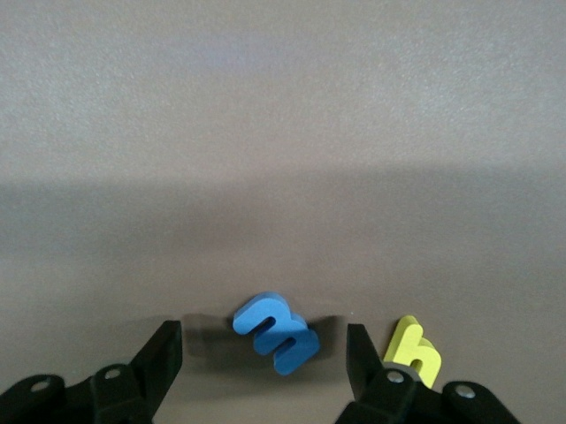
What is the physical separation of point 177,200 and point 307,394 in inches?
4.34

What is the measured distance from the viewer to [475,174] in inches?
5.79

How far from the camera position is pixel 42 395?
0.317 feet

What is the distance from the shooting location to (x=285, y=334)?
0.491ft

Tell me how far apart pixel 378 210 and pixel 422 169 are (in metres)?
0.03

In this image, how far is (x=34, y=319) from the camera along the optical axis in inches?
5.94

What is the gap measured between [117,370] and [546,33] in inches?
8.00

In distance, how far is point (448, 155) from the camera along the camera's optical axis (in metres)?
0.14

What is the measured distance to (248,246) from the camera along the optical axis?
0.488 feet

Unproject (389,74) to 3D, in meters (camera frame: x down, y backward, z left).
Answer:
(-0.057, -0.138, -0.042)

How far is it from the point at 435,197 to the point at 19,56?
0.18 meters

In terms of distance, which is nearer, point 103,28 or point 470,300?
point 103,28

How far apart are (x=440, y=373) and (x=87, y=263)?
0.17 metres

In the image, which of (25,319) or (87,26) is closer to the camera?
(87,26)

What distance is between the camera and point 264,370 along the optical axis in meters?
0.16

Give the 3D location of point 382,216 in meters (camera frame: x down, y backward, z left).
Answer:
(0.000, -0.149, -0.042)

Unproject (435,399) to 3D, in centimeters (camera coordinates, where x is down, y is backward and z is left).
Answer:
(5.7, -10.5, -4.6)

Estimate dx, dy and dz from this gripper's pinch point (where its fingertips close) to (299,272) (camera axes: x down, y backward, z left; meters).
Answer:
(-0.037, 0.012, -0.016)

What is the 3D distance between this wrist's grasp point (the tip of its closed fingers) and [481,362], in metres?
0.11

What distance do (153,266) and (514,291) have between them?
0.541 ft

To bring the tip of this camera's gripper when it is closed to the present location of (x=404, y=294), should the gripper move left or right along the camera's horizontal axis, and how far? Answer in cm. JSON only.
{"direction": "right", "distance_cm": 6.5}

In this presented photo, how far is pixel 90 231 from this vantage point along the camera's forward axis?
144 mm

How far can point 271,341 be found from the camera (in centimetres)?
15.0

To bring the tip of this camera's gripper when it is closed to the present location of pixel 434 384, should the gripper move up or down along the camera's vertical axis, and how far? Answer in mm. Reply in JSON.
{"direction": "down", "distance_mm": 21}
